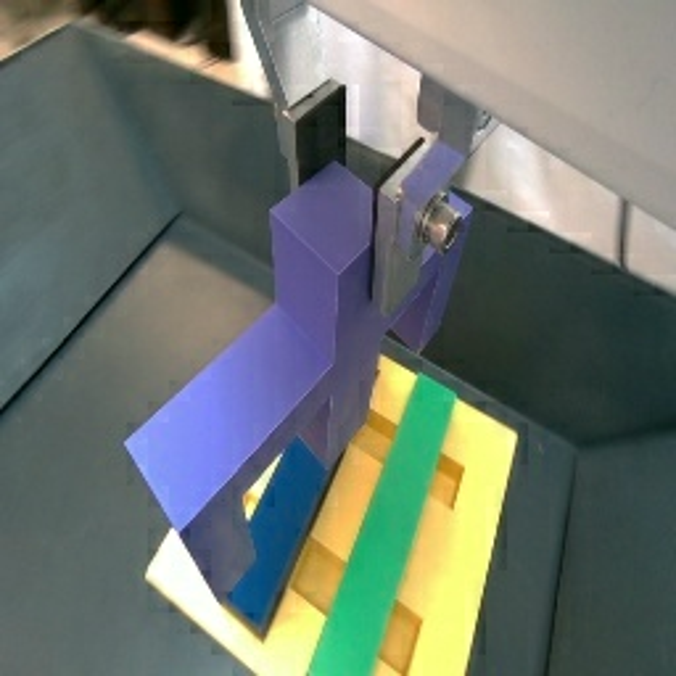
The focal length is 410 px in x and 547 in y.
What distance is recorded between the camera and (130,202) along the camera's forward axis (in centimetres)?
51.8

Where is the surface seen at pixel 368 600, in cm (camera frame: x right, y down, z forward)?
(2.6, 13.6, 28.1)

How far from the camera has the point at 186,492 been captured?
0.125 metres

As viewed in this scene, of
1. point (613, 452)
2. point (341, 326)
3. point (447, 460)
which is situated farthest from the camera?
point (613, 452)

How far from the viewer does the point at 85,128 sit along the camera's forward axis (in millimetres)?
491

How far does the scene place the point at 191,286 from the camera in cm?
50.7

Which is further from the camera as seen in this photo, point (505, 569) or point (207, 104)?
point (207, 104)

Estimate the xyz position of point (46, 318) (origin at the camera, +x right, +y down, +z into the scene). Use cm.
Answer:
(-31.0, -1.6, 44.5)

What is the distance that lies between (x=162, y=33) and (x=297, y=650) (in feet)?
7.593

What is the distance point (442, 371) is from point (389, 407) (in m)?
0.115

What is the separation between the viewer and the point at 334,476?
0.346m

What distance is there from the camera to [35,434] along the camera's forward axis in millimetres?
411

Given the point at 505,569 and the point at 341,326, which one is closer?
the point at 341,326

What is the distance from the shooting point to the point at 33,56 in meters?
0.466

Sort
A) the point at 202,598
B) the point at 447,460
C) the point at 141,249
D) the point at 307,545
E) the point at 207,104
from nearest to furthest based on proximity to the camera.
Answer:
the point at 202,598, the point at 307,545, the point at 447,460, the point at 207,104, the point at 141,249

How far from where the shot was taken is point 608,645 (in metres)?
0.312

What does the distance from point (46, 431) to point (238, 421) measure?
0.380m

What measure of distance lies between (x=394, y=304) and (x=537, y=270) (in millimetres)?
284

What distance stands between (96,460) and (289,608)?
230mm

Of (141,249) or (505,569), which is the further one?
(141,249)

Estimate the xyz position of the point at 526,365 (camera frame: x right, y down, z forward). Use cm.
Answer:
(20.0, 2.2, 41.9)

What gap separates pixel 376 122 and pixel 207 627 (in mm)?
453

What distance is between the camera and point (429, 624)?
0.300 meters
